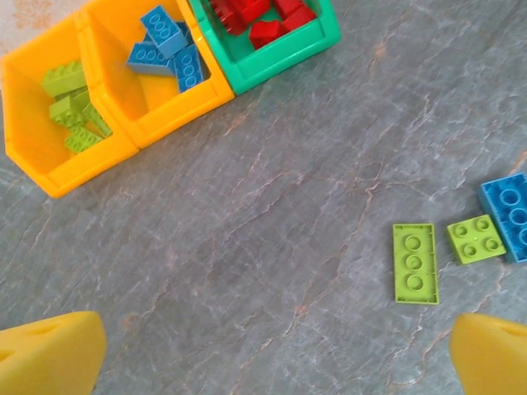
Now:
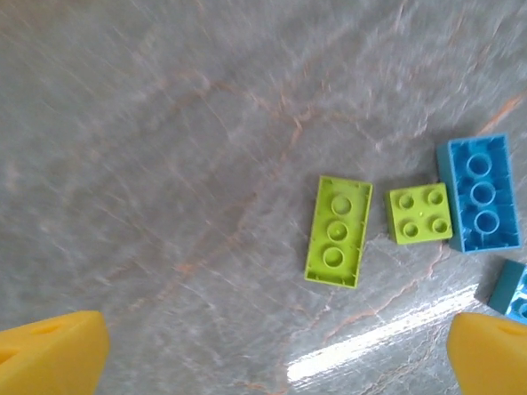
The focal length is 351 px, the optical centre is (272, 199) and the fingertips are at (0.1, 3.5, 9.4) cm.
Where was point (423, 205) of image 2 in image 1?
[475, 231]
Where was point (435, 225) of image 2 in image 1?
[489, 244]
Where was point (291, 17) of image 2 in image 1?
[352, 127]
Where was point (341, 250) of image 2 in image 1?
[420, 276]
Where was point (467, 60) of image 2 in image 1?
[482, 131]
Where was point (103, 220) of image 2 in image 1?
[237, 281]
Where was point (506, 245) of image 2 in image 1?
out of view
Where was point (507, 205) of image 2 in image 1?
out of view
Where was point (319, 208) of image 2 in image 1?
[396, 248]
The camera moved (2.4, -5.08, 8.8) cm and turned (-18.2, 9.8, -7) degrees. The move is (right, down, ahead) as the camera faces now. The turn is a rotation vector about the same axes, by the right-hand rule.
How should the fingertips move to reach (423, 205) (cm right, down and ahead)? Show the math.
In image 1: (475, 231)
Lens distortion: small
Without the rotation = (475, 231) rotated by (18.2, -9.8, 7) degrees = (405, 140)
Shift in y = 140 - 205 = -65 px
Pixels from centre = 140 - 199 = -59 px
Depth = (focal length · move down - pixels from centre · move ahead) / shift = (351 · (-5.08) - (-59) · 8.8) / (-65) = (-1783.08 - (-519.2)) / (-65) = -1263.88 / (-65) = 19.4 cm
Right of the camera = (x - centre x) · depth / focal length = (423 - 272) · 19.4 / 351 = 8.3 cm
Down from the camera = (y - centre y) · depth / focal length = (205 - 199) · 19.4 / 351 = 0.3 cm
Offset = (right, down, depth) - fingertips = (8.3, 0.3, 19.4) - (0.1, 3.5, 9.4) = (8.2, -3.2, 10.0) cm
Between the fingers? no
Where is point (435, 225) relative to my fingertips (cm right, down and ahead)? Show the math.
In image 1: (489, 244)
Lens distortion: small
Without the rotation = (489, 244) rotated by (18.2, -9.8, 7) degrees = (413, 153)
Shift in y = 153 - 225 = -72 px
Pixels from centre = 153 - 199 = -46 px
Depth = (focal length · move down - pixels from centre · move ahead) / shift = (351 · (-5.08) - (-46) · 8.8) / (-72) = (-1783.08 - (-404.8)) / (-72) = -1378.28 / (-72) = 19.1 cm
Right of the camera = (x - centre x) · depth / focal length = (435 - 272) · 19.1 / 351 = 8.9 cm
Down from the camera = (y - centre y) · depth / focal length = (225 - 199) · 19.1 / 351 = 1.4 cm
Offset = (right, down, depth) - fingertips = (8.9, 1.4, 19.1) - (0.1, 3.5, 9.4) = (8.8, -2.1, 9.7) cm
Between the fingers? no
